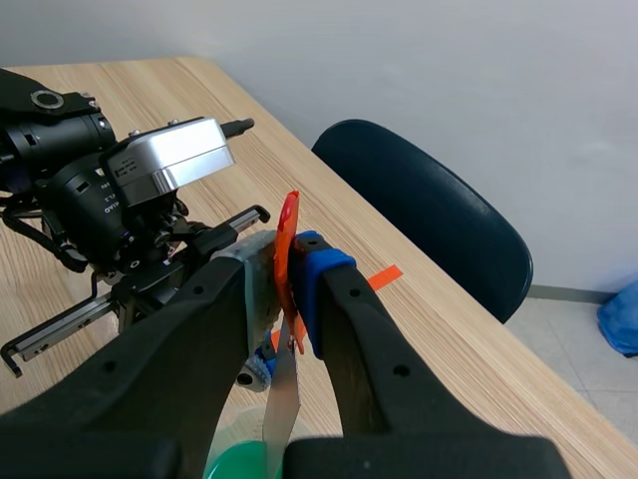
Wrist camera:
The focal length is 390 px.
Prompt: What's the distance from my viewpoint to pixel (x=154, y=42), in cm?
Response: 81

Prompt: At what distance from the camera does pixel (x=325, y=147) appear, in cm?
Response: 70

Prompt: Of pixel (x=531, y=335) and pixel (x=160, y=329), is the latter farther from the camera?
Response: nope

Prompt: Please determine how far apart pixel (x=481, y=316) and pixel (x=330, y=143) are. (Unit: cm)
Response: 38

Prompt: Work out how far pixel (x=330, y=143) is from the camera's viewpoint. (Unit: cm)
Response: 70

Prompt: Determine the distance from pixel (x=160, y=329) to pixel (x=58, y=69). (Unit: cm)
Response: 81

